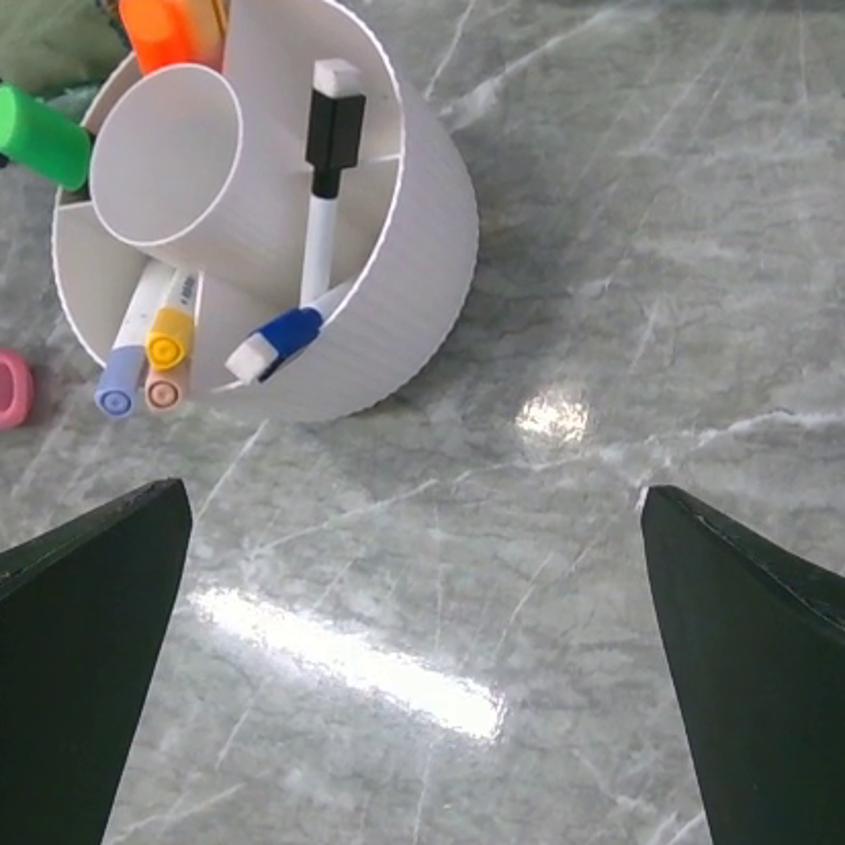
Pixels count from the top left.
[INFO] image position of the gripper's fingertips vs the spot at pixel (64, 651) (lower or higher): Higher.
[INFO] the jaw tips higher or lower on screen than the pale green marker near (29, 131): Lower.
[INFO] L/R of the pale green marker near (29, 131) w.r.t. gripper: Left.
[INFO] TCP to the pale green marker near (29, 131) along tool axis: 6.3 in.
